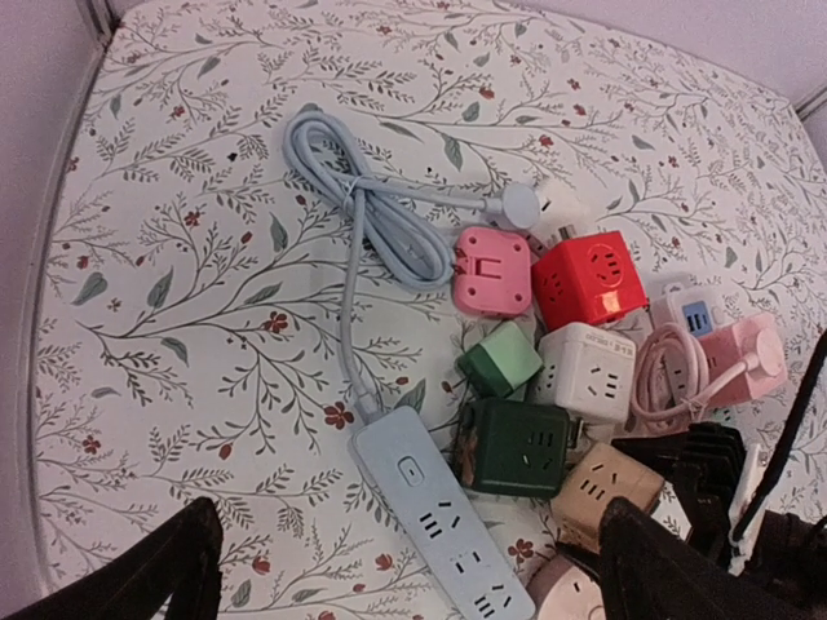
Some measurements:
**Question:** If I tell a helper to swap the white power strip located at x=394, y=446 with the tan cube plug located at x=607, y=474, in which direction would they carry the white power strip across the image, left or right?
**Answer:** right

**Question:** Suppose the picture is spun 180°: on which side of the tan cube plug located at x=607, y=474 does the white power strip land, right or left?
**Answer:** right

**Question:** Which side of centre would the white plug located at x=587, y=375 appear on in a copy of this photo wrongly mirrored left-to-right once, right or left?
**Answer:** left

